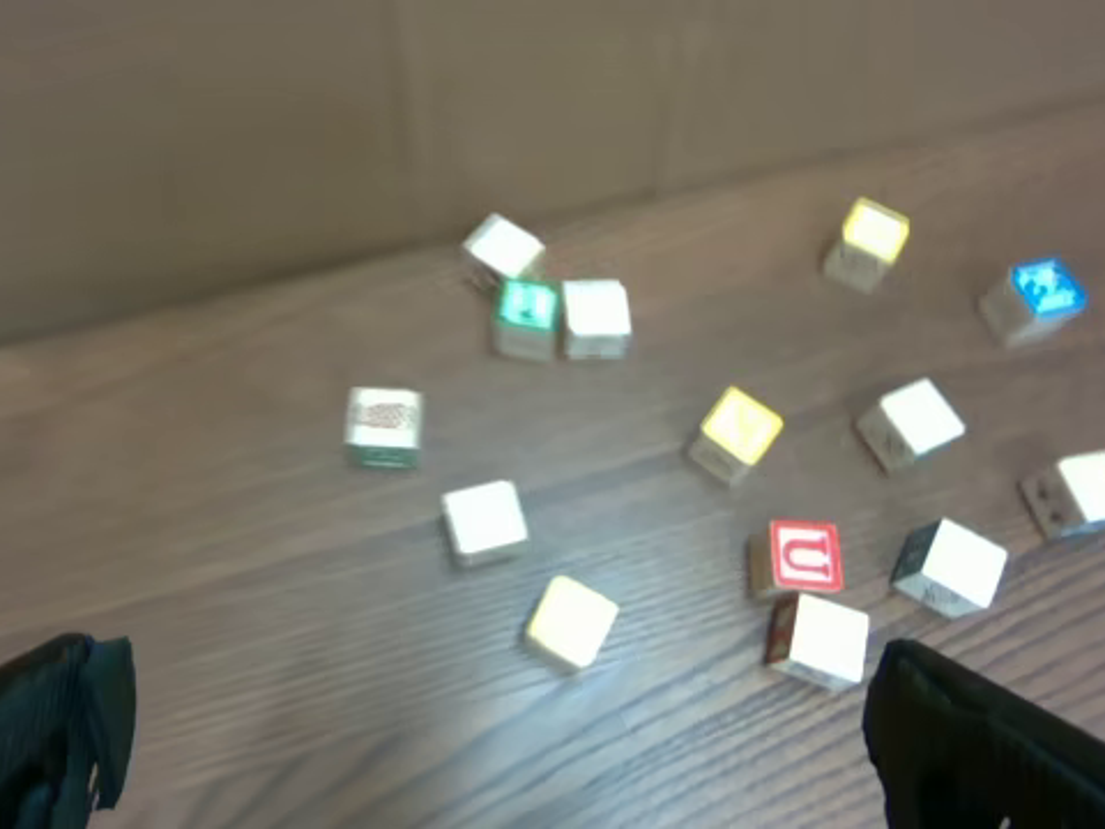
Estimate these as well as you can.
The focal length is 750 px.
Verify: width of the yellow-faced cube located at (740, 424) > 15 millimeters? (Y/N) Y
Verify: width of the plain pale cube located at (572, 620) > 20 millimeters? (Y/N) Y
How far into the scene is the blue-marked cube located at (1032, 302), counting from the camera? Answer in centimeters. I'd say 38.8 centimeters.
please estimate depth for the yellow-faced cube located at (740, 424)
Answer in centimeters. Looks like 35.8 centimeters.
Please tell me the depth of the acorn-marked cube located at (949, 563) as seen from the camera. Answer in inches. Somewhere near 13.0 inches.
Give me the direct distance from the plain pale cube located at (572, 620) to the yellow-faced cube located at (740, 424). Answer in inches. It comes to 4.9 inches.
